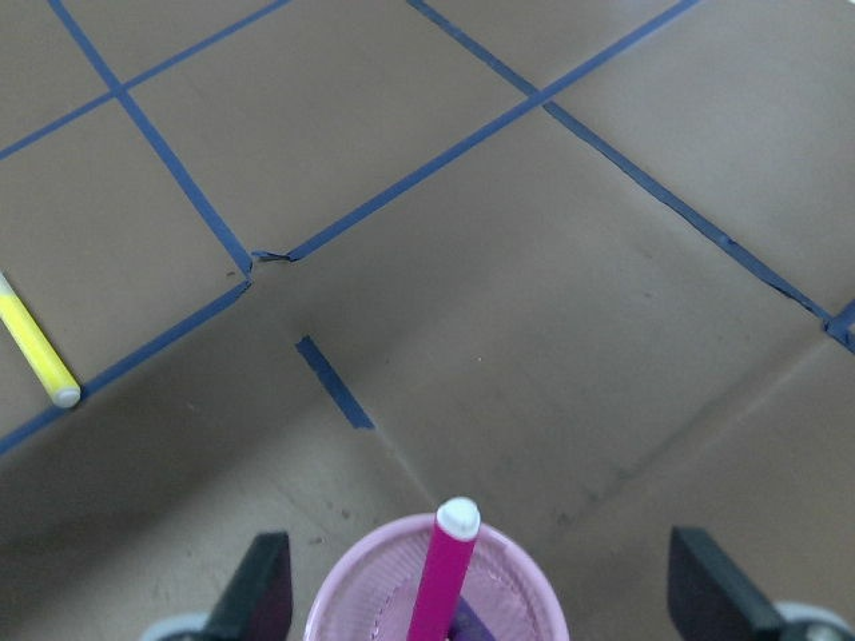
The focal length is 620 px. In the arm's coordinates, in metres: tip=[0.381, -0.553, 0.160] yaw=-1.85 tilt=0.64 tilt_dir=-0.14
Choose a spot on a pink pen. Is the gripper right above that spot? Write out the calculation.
Pink pen: pixel (448, 568)
Where the gripper would land: (487, 594)
Gap right in the image: about -0.013 m
Gap up in the image: about 0.005 m
Image right, in the arm's axes = (cos(yaw), sin(yaw)) = (cos(-1.85), sin(-1.85)) = (-0.276, -0.961)
Image up, in the arm's axes = (-sin(yaw), cos(yaw)) = (0.961, -0.276)
Move = gap right * image right + gap up * image up = -0.013 * (-0.276, -0.961) + 0.005 * (0.961, -0.276) = (0.008, 0.011) m
New position = tip + move = (0.381, -0.553) + (0.008, 0.011) = (0.389, -0.542) m
Length of the move = sqrt(0.008^2 + 0.011^2) = 0.014 m
Lined up (within 0.02 m)? 0.014 < 0.02, so yes
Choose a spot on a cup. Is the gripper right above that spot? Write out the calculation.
Cup: pixel (361, 588)
Where the gripper would land: (487, 594)
Gap right in the image: about -0.047 m
Gap up in the image: about 0.002 m
Image right, in the arm's axes = (cos(yaw), sin(yaw)) = (cos(-1.85), sin(-1.85)) = (-0.276, -0.961)
Image up, in the arm's axes = (-sin(yaw), cos(yaw)) = (0.961, -0.276)
Move = gap right * image right + gap up * image up = -0.047 * (-0.276, -0.961) + 0.002 * (0.961, -0.276) = (0.015, 0.045) m
New position = tip + move = (0.381, -0.553) + (0.015, 0.045) = (0.396, -0.508) m
Length of the move = sqrt(0.015^2 + 0.045^2) = 0.047 m
Lined up (within 0.02 m)? 0.047 >= 0.02, so no
